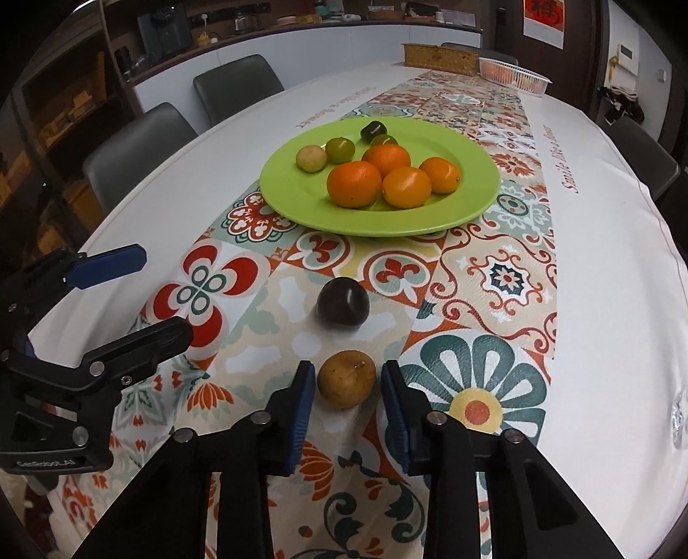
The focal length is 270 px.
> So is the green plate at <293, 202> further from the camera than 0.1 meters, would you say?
yes
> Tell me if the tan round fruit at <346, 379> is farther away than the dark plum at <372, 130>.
no
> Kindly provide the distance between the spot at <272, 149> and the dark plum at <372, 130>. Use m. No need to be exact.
Roughly 0.14 meters in a straight line.
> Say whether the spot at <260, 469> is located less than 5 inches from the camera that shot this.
yes
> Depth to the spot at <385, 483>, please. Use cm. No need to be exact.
Depth: 10 centimeters.
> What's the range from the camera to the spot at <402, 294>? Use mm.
Close to 158 millimeters.
